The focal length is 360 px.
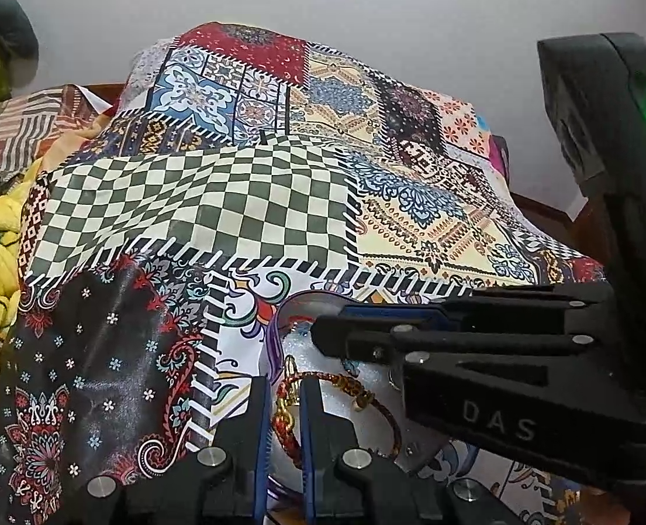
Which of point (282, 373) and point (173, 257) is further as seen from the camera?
point (173, 257)

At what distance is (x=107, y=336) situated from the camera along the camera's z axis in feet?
0.52

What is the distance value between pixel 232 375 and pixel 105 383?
67 mm

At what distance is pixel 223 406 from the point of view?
14.9 centimetres

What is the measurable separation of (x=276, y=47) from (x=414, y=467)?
696mm

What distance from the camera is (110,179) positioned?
257mm

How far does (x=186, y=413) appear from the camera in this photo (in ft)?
0.47

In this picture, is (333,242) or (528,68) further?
(528,68)

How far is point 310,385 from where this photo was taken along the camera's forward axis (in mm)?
110

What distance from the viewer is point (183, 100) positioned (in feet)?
1.35

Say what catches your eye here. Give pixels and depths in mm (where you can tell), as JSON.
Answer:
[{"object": "patchwork bedspread", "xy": [201, 201], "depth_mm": 213}, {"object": "shallow tray", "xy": [298, 324], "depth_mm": 164}, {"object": "red braided bracelet", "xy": [289, 423]}]

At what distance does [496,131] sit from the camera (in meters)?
1.55

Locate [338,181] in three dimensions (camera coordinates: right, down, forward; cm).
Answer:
(1.2, -6.1, 26.5)

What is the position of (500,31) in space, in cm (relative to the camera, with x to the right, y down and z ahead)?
(78.2, -100.5, 117.5)

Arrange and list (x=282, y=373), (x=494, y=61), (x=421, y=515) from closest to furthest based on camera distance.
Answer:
1. (x=421, y=515)
2. (x=282, y=373)
3. (x=494, y=61)

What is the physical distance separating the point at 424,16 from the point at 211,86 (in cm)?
113.6

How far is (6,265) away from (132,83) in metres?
0.35

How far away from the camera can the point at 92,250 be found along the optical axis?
19.4 centimetres
